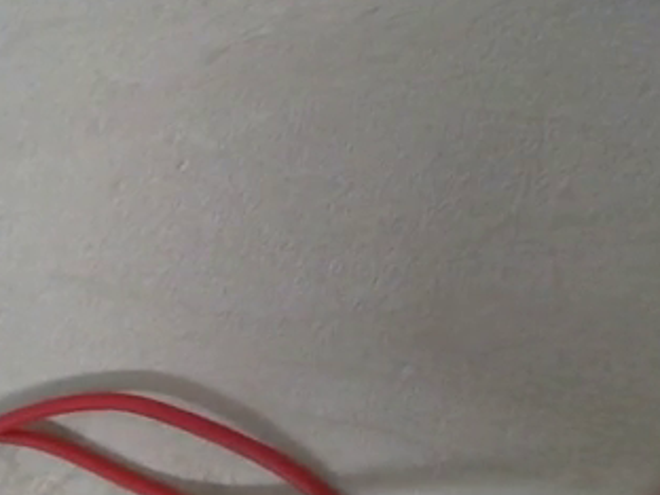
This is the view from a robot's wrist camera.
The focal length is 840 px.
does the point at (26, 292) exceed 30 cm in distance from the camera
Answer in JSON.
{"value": false}
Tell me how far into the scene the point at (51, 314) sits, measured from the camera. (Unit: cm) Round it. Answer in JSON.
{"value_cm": 16}
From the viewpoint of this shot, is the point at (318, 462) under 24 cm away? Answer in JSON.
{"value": true}
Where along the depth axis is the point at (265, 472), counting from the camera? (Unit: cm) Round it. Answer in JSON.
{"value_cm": 13}
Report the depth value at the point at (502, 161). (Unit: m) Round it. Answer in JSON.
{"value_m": 0.11}
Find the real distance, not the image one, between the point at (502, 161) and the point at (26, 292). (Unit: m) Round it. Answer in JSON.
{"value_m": 0.10}
